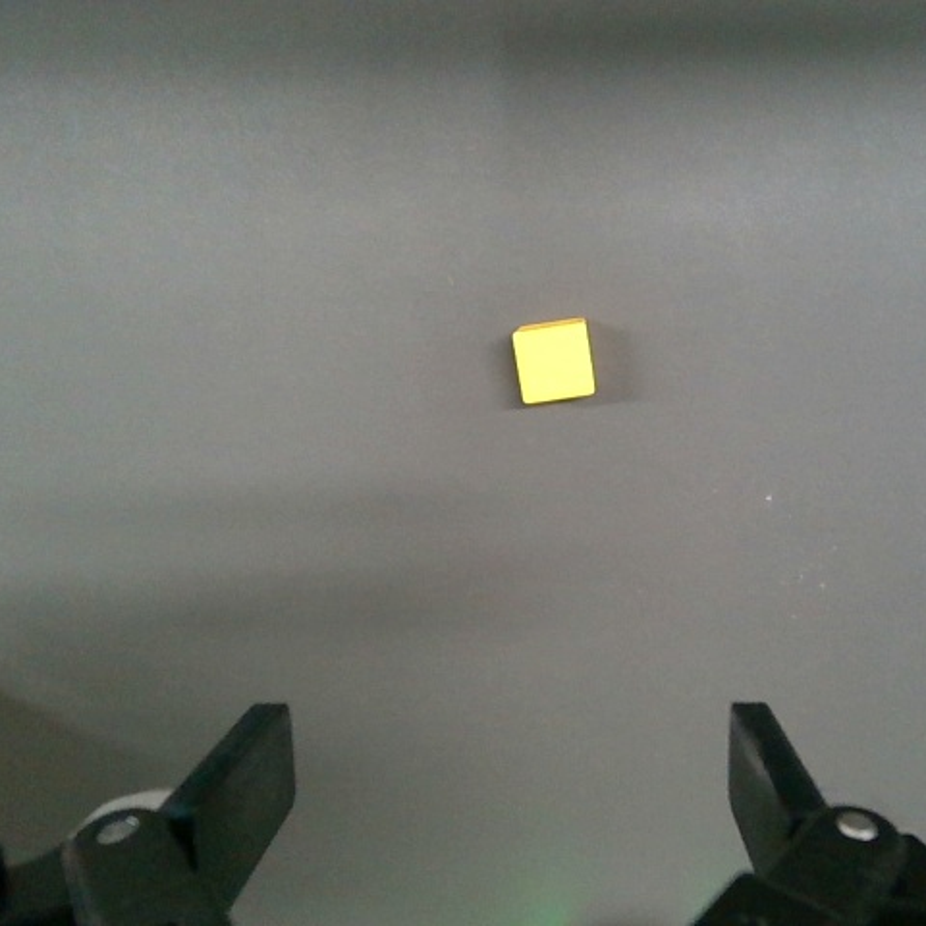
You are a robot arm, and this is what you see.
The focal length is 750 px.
Width across the small bright yellow cube block, please.
A) 0.050 m
B) 0.026 m
C) 0.007 m
D) 0.013 m
=> A
From the camera, how far is the small bright yellow cube block?
A) 0.284 m
B) 0.508 m
=> B
